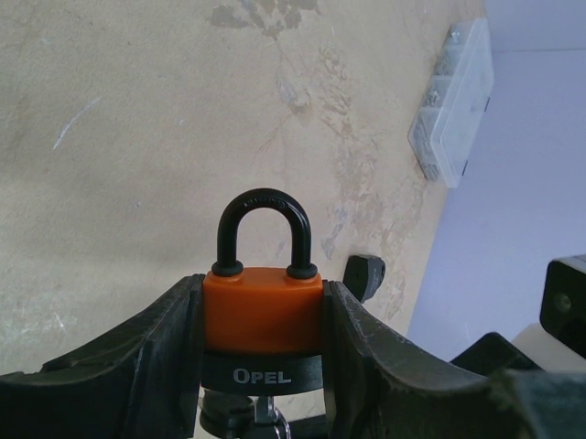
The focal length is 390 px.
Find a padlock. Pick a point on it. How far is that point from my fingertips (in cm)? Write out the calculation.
Where the fingertips would meet: pixel (265, 287), depth ≈ 14.8 cm
Padlock: pixel (262, 301), depth ≈ 12.8 cm
Forward = object depth - fingertip depth = 12.8 - 14.8 = -2.0 cm
Right of the fingertips ≈ 0.0 cm
Down from the fingertips ≈ 0.1 cm
Total distance = √(forward² + right² + down²) = √((-2.0)² + 0.0² + 0.1²) = 2.0 cm
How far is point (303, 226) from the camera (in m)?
0.134
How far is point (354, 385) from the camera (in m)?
0.080
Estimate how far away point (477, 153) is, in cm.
74.1
